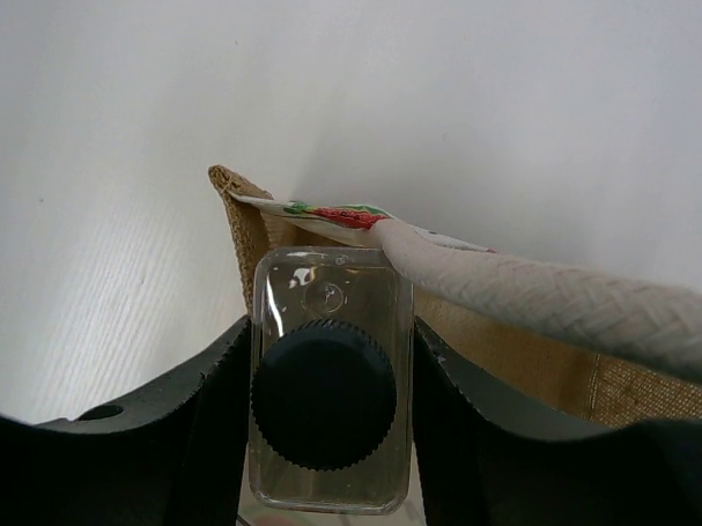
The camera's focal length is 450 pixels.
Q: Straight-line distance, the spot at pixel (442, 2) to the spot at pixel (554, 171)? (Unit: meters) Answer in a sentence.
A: A straight line from the spot at pixel (442, 2) to the spot at pixel (554, 171) would be 0.132 m long.
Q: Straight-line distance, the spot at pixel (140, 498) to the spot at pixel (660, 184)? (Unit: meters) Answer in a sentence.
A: A straight line from the spot at pixel (140, 498) to the spot at pixel (660, 184) would be 0.338 m long.
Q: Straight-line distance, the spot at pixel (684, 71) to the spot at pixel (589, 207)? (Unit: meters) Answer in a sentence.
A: A straight line from the spot at pixel (684, 71) to the spot at pixel (589, 207) would be 0.109 m long.
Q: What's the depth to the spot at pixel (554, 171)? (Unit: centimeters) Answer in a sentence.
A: The range from the camera to the spot at pixel (554, 171) is 29.3 cm.
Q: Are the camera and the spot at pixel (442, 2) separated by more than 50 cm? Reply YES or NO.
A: NO
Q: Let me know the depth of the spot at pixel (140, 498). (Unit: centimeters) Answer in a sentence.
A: The spot at pixel (140, 498) appears at a camera distance of 5.8 cm.
